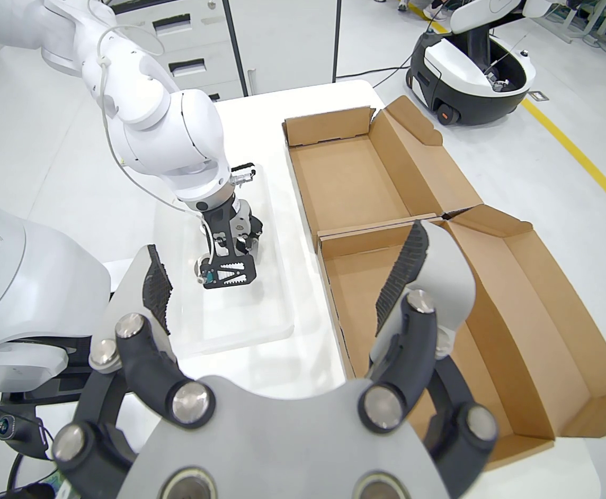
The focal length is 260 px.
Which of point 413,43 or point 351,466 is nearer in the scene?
point 351,466

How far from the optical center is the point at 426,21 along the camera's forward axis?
2341 millimetres

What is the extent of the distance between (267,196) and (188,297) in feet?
0.807

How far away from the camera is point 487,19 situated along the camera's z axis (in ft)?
4.009

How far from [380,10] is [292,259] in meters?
3.386

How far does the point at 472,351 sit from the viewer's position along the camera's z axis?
1.281 feet

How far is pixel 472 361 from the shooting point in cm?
38.5

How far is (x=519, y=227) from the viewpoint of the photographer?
50.7 centimetres

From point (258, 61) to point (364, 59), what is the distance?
5.366ft

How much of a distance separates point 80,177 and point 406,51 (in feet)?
8.852

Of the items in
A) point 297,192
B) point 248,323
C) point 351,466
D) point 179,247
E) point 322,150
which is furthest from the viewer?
point 322,150

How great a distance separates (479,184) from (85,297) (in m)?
1.731

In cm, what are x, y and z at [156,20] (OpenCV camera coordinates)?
(-46.6, -72.7, 70.8)

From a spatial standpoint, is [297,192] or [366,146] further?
[366,146]

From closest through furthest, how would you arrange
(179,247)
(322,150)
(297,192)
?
(179,247), (297,192), (322,150)

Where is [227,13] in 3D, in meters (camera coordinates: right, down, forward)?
(-0.243, -0.757, 0.731)

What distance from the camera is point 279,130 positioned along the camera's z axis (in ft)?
2.086

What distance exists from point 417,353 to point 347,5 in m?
3.781

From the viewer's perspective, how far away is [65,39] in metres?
0.241

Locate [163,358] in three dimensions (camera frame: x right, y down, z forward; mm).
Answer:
(-40, 31, 73)

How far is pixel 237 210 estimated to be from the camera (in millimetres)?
366

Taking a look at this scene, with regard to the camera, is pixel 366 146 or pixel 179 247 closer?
pixel 179 247

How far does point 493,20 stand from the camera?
120.6 cm
